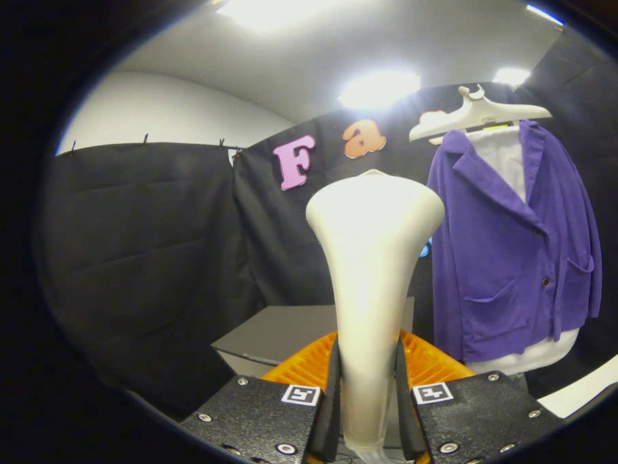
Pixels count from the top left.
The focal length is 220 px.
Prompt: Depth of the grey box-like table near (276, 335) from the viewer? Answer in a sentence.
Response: In camera coordinates, the grey box-like table near (276, 335) has a depth of 509 mm.

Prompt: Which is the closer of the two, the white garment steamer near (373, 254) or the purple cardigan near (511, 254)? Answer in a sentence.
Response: Looking at the white garment steamer near (373, 254) and the purple cardigan near (511, 254), the camera sits closer to the white garment steamer.

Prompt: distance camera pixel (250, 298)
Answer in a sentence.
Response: In camera coordinates, pixel (250, 298) has a depth of 1158 mm.

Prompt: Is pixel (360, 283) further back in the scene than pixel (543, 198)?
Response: Nope

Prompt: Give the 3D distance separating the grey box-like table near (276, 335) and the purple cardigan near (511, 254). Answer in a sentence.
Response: Between the grey box-like table near (276, 335) and the purple cardigan near (511, 254), the distance is 581 mm.

